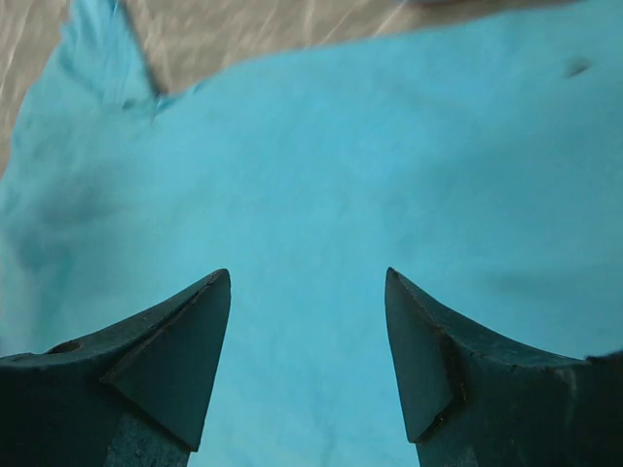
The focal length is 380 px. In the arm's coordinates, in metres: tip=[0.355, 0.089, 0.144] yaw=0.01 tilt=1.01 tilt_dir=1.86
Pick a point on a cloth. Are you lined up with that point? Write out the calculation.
Cloth: pixel (449, 156)
Where the gripper would land if lowered vertically: (387, 270)
Error right in the image: about 0.043 m
Error up in the image: about 0.077 m
Image right, in the arm's axes = (cos(yaw), sin(yaw)) = (cos(0.01), sin(0.01)) = (1.000, 0.010)
Image up, in the arm's axes = (-sin(yaw), cos(yaw)) = (-0.010, 1.000)
Move = error right * image right + error up * image up = 0.043 * (1.000, 0.010) + 0.077 * (-0.010, 1.000) = (0.042, 0.077) m
Goal = tip + move = (0.355, 0.089) + (0.042, 0.077) = (0.397, 0.166) m
Distance to move = sqrt(0.042^2 + 0.077^2) = 0.088 m
Lined up (within 0.02 m)? 0.088 >= 0.02, so no
